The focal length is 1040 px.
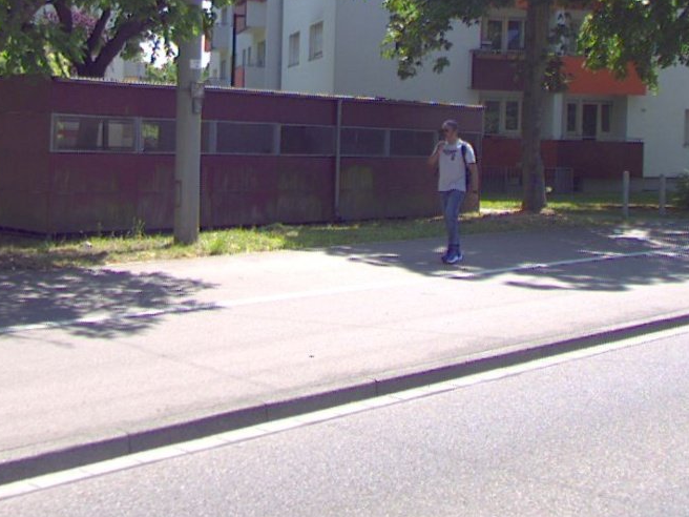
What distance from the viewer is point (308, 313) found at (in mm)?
8852

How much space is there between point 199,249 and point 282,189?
5.75 metres

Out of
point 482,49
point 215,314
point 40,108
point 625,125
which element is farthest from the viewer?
point 625,125

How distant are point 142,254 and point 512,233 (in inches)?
272

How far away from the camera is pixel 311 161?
61.1 ft

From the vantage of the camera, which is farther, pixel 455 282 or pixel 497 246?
pixel 497 246

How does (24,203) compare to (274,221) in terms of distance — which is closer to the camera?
(24,203)

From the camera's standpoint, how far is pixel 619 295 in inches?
431

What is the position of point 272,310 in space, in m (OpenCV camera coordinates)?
(-0.62, 0.42, 8.91)

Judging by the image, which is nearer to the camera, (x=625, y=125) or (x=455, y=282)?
(x=455, y=282)

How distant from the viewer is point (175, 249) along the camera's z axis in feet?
40.2

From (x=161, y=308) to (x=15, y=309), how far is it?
1.22 meters

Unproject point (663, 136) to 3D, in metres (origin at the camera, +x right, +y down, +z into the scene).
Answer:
(10.33, -3.99, 37.12)

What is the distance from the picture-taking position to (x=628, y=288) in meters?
11.6

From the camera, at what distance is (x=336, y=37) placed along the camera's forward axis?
111ft

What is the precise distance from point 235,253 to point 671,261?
5.73 metres

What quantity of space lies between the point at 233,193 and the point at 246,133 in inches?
39.4

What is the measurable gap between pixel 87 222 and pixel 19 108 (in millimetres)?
1920

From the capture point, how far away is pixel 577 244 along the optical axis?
15666 millimetres

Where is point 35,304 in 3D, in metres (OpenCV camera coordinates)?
(-2.54, 0.38, 8.39)

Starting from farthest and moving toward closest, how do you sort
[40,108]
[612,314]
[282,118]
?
[282,118], [40,108], [612,314]

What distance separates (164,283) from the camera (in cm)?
991

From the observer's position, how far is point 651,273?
1291 cm
